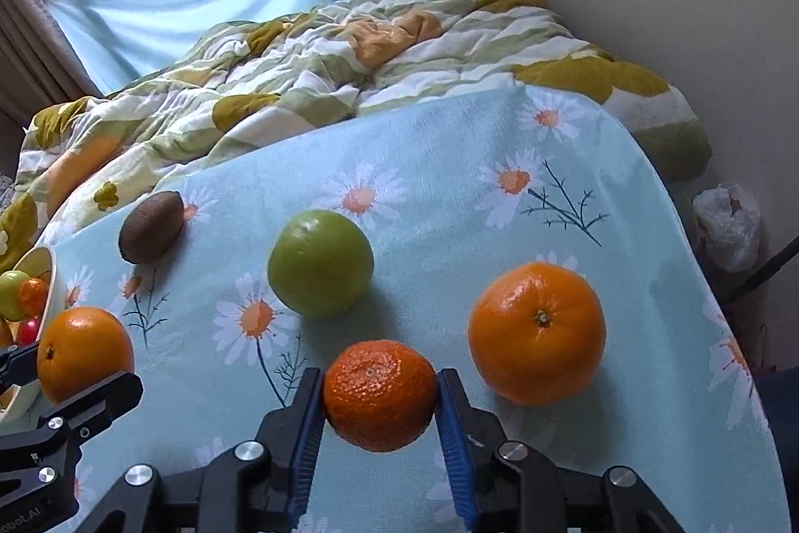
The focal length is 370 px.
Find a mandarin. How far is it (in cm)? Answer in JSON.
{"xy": [536, 328], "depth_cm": 12.7}
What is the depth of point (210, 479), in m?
0.066
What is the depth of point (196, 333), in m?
0.217
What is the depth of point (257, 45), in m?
0.864
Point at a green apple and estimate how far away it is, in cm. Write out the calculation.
Position in the image: (320, 262)
Edges: (298, 313), (345, 218)
Apparent size = sqrt((345 - 298)^2 + (313 - 218)^2) = 106 px
True size: about 5.1 cm
Distance from the camera = focal length * true size / apparent size = 370 * 5.1 / 106 = 17.8 cm
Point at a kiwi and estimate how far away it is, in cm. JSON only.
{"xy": [151, 229], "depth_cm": 23.9}
